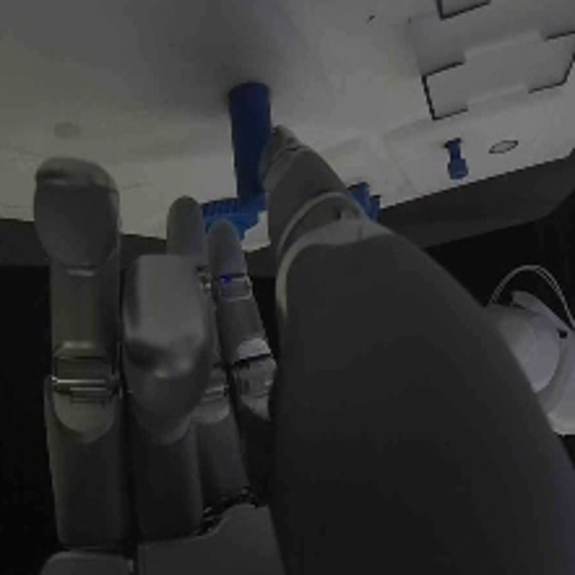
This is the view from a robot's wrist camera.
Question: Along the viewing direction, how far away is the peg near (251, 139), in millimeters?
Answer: 120 millimeters, roughly.

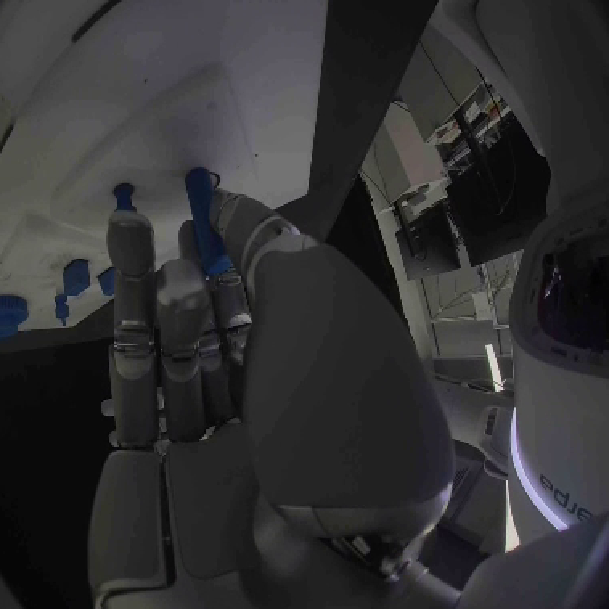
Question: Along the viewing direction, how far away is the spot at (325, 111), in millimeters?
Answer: 121 millimeters, roughly.

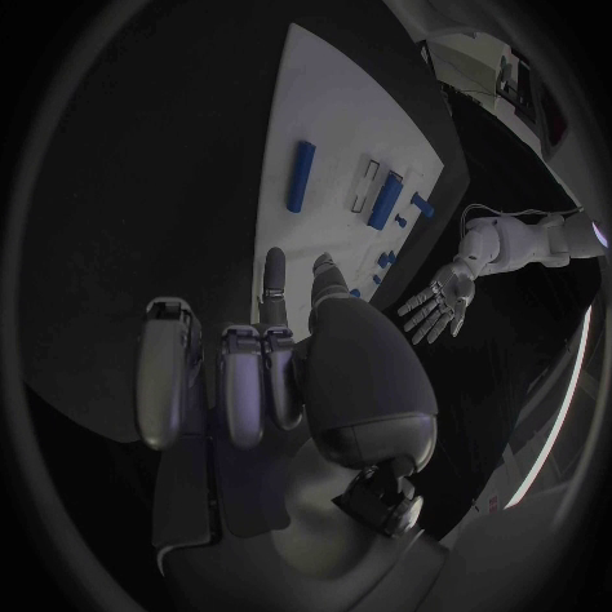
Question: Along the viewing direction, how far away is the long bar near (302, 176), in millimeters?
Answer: 127 millimeters, roughly.

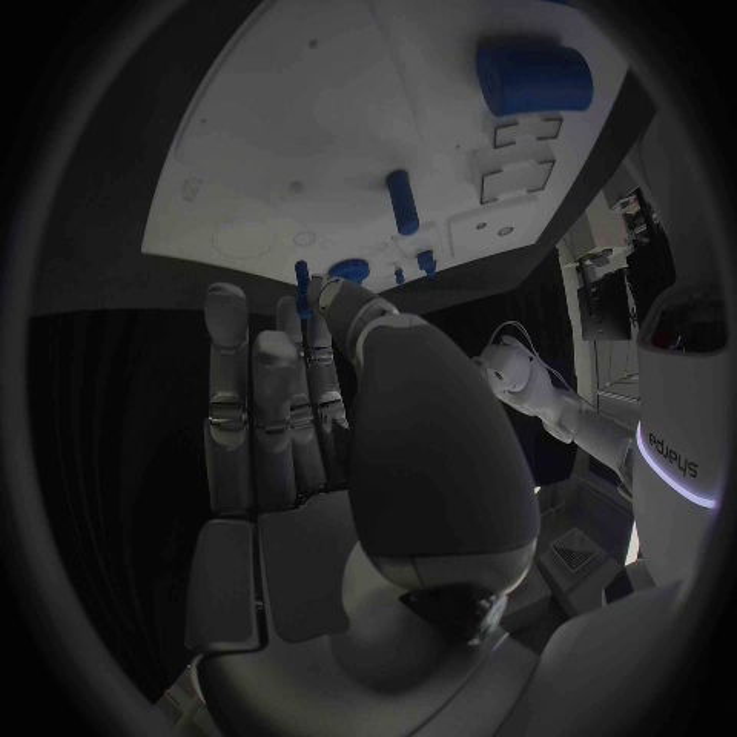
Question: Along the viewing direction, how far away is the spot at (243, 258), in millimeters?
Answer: 179 millimeters, roughly.

